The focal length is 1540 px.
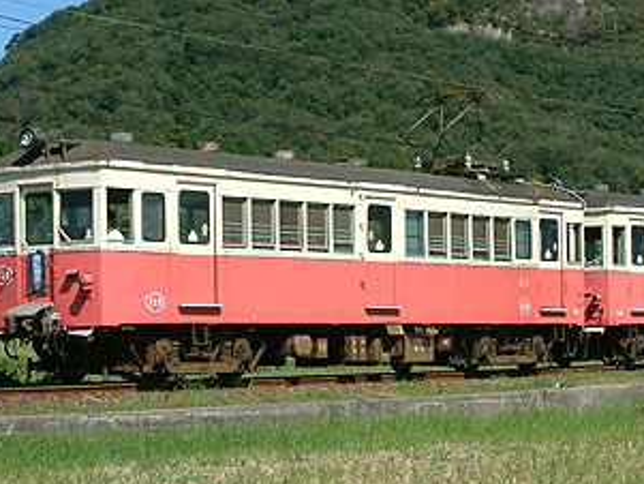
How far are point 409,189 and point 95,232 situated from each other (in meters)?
6.93

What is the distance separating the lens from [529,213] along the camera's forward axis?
30818 mm

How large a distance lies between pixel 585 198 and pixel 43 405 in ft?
53.6

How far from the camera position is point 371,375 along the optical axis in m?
28.6

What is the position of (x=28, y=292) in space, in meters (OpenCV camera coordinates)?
(-4.40, 0.75, 23.38)

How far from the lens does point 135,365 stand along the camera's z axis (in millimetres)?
23879

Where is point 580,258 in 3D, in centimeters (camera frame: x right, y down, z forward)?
(545, 34, 3229)

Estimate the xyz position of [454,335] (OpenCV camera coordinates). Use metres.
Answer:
(2.54, 1.78, 29.48)

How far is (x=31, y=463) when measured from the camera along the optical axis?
14880 millimetres

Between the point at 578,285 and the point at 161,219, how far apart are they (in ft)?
39.2

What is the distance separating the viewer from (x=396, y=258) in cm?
2727

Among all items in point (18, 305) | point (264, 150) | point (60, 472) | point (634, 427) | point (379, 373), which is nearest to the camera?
point (60, 472)

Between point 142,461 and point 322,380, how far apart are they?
1184 cm

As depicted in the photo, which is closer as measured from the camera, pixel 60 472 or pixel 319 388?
pixel 60 472

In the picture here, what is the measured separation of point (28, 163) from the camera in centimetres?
2414

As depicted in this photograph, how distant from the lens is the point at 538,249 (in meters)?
30.9

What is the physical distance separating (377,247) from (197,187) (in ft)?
14.3

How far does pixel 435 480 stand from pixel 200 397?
27.1 feet

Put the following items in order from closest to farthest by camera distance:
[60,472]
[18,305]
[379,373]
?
[60,472] → [18,305] → [379,373]

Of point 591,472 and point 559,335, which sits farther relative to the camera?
point 559,335

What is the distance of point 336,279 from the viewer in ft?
85.6

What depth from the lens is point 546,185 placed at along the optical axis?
32.3 metres
